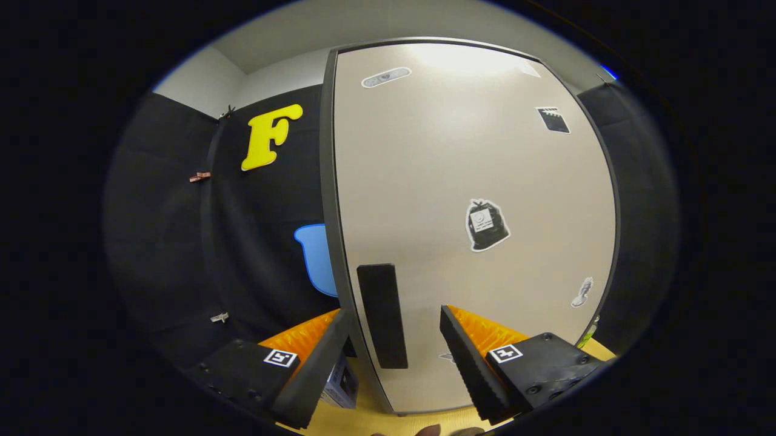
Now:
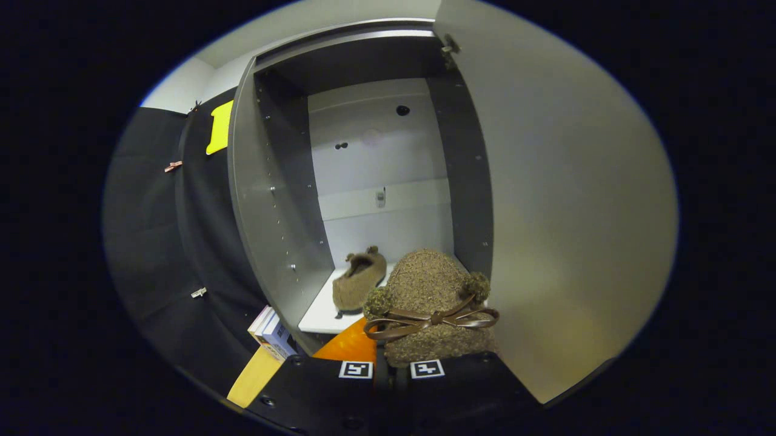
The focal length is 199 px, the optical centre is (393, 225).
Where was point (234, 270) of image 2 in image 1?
[267, 301]
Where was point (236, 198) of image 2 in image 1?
[349, 252]
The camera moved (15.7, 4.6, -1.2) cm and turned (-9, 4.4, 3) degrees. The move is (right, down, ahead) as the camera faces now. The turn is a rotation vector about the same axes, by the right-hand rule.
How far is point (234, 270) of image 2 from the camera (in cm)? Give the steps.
Same point in image 1: (267, 301)
Lens distortion: too large to triangulate
Estimated depth: about 62.6 cm
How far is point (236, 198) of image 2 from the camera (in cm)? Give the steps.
Same point in image 1: (349, 252)
Lens distortion: too large to triangulate
Estimated depth: about 20.8 cm
